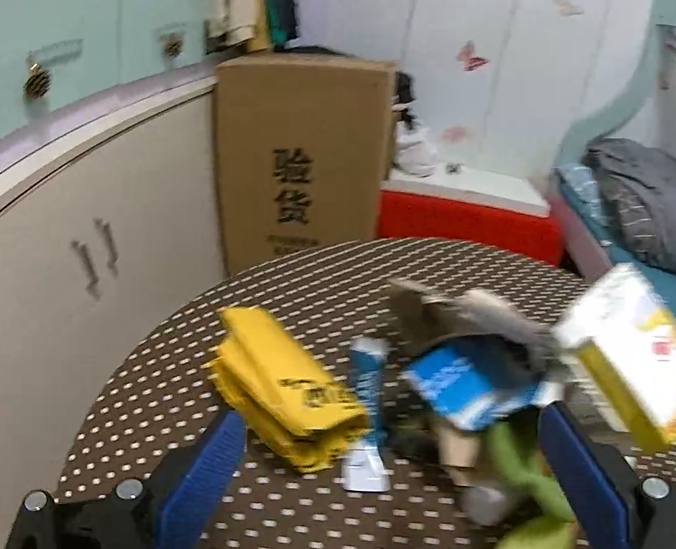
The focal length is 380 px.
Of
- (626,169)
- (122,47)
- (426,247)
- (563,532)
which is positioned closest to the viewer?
(563,532)

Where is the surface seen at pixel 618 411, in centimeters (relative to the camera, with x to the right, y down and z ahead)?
(14.1, 6.9, 14.5)

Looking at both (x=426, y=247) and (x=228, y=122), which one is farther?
(x=228, y=122)

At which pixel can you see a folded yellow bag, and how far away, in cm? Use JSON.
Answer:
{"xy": [282, 385], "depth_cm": 17.8}

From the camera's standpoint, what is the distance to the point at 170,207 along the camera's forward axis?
82.3 cm

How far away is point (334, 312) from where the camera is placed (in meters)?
0.303

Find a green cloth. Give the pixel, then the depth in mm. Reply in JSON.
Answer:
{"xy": [529, 545], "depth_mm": 132}

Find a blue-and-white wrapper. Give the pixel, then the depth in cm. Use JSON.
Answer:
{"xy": [369, 385], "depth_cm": 23.1}

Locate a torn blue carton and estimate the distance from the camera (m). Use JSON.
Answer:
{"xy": [467, 385], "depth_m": 0.203}

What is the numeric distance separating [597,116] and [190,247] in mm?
1685

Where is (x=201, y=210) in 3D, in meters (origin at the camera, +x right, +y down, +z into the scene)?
(-0.375, -0.177, 0.982)

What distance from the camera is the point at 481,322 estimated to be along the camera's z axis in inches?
7.76

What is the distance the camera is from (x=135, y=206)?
68.6 cm

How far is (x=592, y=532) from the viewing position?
0.057 m

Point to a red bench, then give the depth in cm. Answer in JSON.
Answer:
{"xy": [467, 217], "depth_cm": 134.5}

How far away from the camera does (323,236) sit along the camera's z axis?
108.8 centimetres

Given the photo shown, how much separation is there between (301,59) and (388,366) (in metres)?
0.884

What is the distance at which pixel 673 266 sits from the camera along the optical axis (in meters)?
0.923

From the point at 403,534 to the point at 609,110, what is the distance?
1820 millimetres

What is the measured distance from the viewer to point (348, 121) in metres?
0.877

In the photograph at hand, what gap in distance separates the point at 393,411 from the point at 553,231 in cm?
137.0

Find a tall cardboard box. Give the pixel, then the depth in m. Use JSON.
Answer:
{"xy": [295, 162], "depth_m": 0.958}

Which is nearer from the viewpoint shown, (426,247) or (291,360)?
(291,360)
